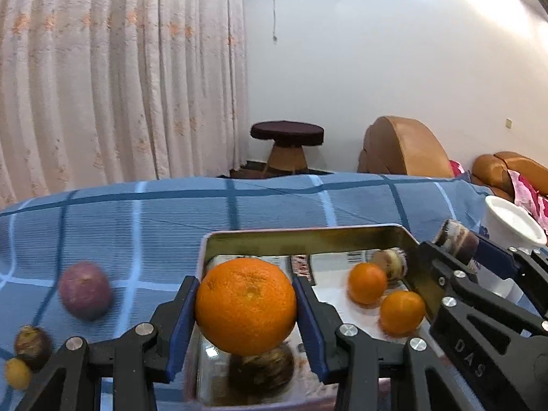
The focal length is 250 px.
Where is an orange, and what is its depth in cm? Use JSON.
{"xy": [244, 302], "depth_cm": 9.3}
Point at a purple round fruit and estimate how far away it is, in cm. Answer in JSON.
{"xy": [83, 285], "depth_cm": 15.9}
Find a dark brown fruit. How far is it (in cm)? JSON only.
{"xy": [264, 373], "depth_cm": 12.3}
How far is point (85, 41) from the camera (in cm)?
70.3
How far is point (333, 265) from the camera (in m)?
0.233
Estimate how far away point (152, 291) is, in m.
0.209
